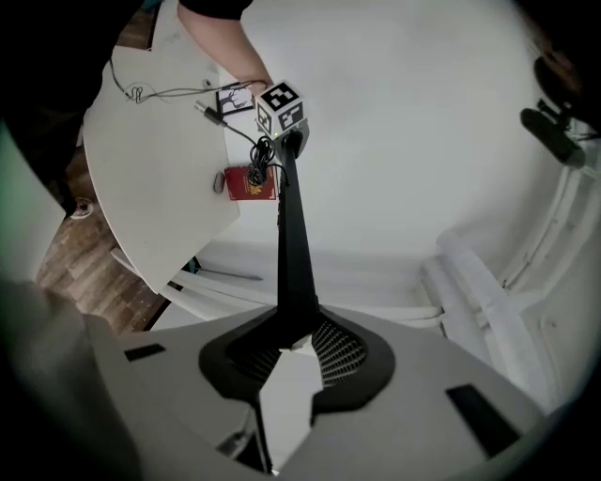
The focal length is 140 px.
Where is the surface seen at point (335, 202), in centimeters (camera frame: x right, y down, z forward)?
(16.4, -17.7, 67.7)

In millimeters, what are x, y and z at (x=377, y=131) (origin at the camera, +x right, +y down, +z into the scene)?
(305, -436, 460)

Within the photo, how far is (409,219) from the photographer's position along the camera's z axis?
0.636 meters

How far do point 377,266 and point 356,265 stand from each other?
144mm

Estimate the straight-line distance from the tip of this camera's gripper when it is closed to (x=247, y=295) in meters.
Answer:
0.758

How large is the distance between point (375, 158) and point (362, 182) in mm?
123

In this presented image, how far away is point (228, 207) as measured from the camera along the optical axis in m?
0.704

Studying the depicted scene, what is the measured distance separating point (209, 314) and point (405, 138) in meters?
1.253

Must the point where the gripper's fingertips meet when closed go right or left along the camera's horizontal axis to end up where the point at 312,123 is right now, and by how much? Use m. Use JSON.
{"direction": "right", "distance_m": 0.048}

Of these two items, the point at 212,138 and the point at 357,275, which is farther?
the point at 357,275

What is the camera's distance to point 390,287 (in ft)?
3.073

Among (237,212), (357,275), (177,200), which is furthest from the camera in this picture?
(357,275)

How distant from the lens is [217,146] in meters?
0.546

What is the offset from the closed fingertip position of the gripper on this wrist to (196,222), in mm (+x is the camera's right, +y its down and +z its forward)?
(-431, -120, 400)

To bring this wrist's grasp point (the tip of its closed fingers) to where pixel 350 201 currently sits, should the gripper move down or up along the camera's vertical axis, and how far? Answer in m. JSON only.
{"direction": "up", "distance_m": 0.232}

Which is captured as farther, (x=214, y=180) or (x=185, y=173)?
(x=214, y=180)

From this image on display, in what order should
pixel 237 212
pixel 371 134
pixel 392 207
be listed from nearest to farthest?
pixel 371 134 → pixel 392 207 → pixel 237 212

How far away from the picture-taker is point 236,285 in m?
1.084

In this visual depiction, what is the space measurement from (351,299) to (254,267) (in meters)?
0.771

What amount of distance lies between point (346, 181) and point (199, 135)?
67.1cm

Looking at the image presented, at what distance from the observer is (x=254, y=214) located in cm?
80.4

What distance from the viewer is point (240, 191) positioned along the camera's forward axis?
67.5 centimetres

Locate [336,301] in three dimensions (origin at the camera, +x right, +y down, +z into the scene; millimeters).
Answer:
(231, 424, 896)

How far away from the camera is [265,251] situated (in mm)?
960

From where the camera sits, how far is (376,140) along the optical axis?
0.481m

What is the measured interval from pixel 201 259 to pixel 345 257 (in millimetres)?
1303

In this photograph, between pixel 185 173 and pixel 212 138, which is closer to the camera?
pixel 185 173
